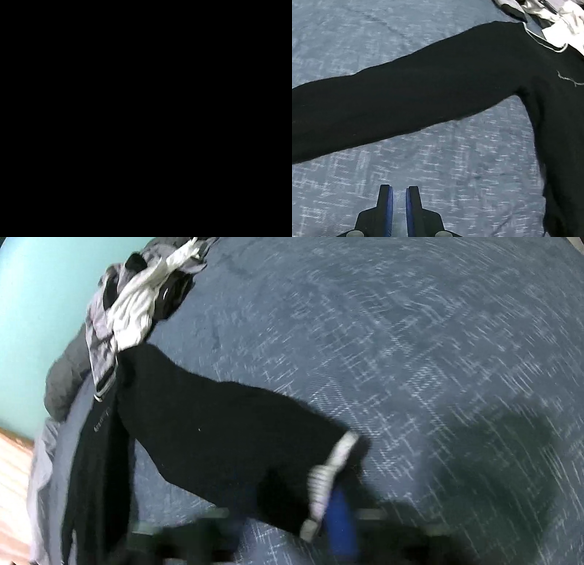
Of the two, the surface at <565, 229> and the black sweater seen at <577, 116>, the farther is the black sweater seen at <577, 116>.
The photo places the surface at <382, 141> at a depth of 23 cm.
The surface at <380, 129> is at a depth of 23 cm.
